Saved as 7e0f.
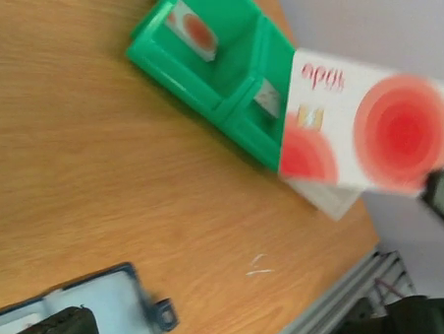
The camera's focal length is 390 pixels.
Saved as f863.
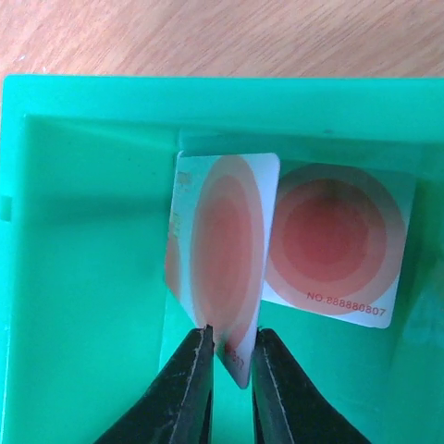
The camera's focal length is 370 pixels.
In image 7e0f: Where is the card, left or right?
right

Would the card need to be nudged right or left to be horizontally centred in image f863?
left

